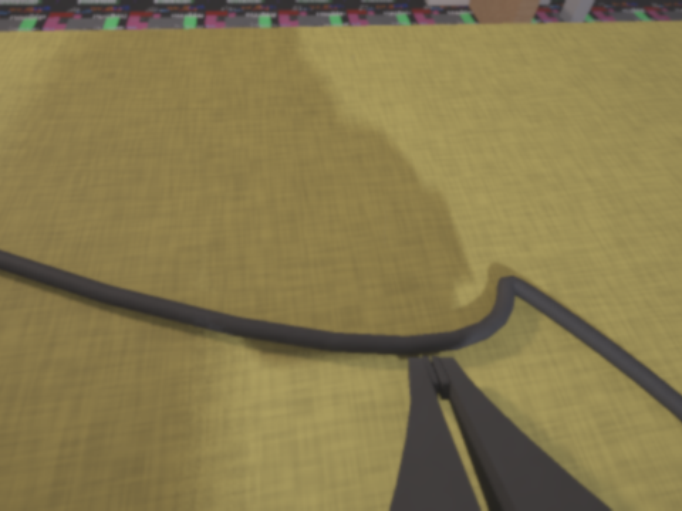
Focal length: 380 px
Let me know the depth of the point at [671, 381]. No need to be exact.
It's about 5 inches away.

Less than 10 inches between the lens and the point at [121, 172]?
Yep

From the camera, how far is the point at [77, 349]? No need to be exact.
Roughly 5 inches.

How far away from the viewer does the point at [492, 247] sit? No need to be exact.
6 inches from the camera.

Need to know if the point at [210, 196] is further from the camera than the point at [662, 154].
Nope

